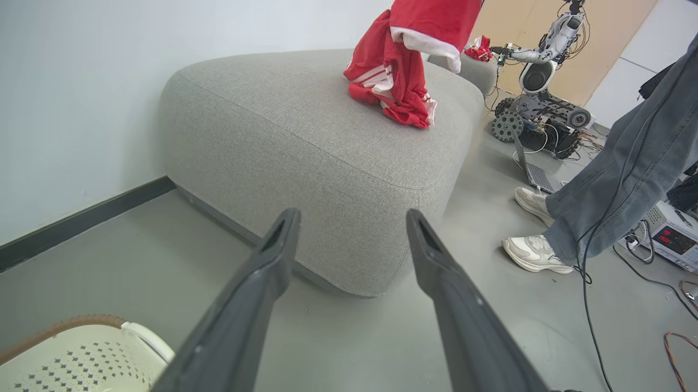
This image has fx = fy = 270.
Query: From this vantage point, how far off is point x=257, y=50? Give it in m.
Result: Its depth is about 0.666 metres.
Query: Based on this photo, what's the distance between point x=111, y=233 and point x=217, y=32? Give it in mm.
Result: Straight line: 477 millimetres.
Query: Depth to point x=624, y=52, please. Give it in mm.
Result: 2155 millimetres from the camera.
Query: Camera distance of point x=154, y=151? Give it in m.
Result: Point x=154, y=151 sits about 0.575 metres away.
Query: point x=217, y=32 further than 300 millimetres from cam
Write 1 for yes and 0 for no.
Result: 1
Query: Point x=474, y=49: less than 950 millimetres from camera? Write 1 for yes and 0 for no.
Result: 0
